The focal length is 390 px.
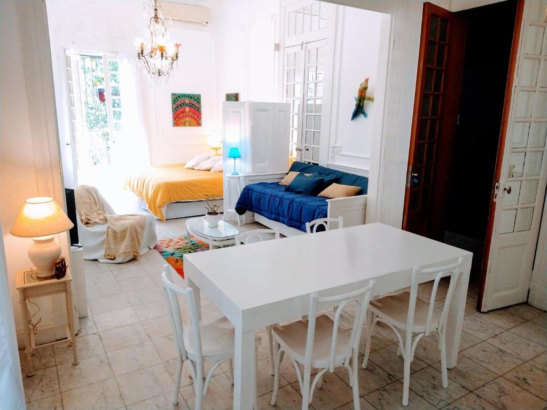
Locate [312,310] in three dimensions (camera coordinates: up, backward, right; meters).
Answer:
(-0.48, -1.76, 0.18)

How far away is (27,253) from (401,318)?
2.52 m

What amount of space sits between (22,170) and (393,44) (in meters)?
3.21

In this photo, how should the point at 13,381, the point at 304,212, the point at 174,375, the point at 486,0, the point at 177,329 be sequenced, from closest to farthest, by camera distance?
the point at 13,381 < the point at 177,329 < the point at 174,375 < the point at 486,0 < the point at 304,212

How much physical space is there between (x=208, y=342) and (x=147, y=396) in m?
0.61

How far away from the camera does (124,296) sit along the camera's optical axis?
141 inches

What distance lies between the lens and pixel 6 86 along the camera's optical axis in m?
2.40

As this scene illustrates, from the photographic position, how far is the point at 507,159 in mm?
3092

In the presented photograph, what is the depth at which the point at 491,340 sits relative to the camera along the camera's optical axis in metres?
2.94

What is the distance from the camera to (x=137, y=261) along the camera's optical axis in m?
4.39

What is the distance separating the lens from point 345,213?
160 inches

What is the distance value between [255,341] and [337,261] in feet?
2.45

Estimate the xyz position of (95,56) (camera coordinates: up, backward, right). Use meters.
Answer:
(2.75, -7.19, -3.30)

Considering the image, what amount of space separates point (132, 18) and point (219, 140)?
2826 mm

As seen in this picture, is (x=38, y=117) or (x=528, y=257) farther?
(x=528, y=257)

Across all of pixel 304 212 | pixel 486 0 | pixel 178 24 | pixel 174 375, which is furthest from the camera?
pixel 178 24

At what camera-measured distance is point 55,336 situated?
285cm

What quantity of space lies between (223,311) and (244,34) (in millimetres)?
6656

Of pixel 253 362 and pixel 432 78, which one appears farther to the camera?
pixel 432 78

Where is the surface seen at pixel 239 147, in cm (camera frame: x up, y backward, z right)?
(88, -597, -52)

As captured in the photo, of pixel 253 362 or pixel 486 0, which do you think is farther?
pixel 486 0

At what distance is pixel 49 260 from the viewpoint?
2.54m

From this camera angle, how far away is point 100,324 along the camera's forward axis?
3.09 meters
